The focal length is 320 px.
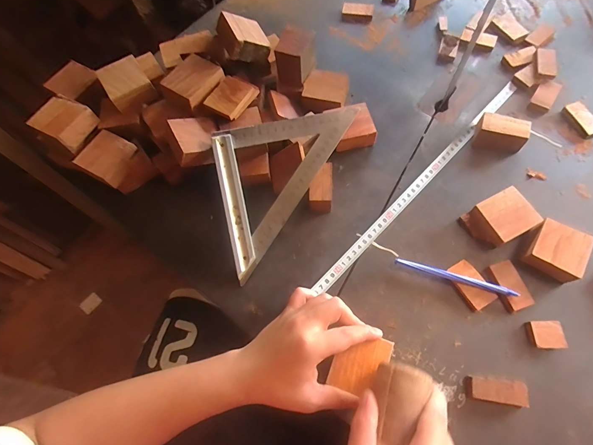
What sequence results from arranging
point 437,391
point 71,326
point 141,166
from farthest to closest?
point 71,326, point 141,166, point 437,391

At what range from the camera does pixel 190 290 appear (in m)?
0.578

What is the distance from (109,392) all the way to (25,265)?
1.279m

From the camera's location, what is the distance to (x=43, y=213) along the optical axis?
4.071ft

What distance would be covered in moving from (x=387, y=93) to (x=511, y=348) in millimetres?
384

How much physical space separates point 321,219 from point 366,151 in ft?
0.419

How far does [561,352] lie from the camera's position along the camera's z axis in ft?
1.100

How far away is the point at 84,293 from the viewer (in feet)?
4.314

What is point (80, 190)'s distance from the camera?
1239 millimetres

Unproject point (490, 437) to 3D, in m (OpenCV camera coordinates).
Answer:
(0.196, 0.216, 0.316)

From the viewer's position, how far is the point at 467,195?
0.420 meters

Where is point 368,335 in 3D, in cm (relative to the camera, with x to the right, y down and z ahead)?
(7.5, 11.6, 32.5)

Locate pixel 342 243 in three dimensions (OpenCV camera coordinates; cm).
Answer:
(5.9, 2.6, 40.6)

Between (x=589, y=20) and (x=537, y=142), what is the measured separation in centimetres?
29.7

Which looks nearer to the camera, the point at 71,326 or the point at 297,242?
the point at 297,242

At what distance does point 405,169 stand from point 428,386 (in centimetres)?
27.4

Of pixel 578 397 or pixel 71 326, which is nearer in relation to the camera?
pixel 578 397

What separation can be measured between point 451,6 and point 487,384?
2.012 feet

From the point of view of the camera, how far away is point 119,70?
1.473 ft

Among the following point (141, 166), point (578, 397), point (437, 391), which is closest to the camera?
point (437, 391)

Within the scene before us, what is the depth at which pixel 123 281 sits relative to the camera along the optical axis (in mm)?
1321

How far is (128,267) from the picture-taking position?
1.333 meters

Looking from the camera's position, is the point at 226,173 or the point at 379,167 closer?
the point at 226,173
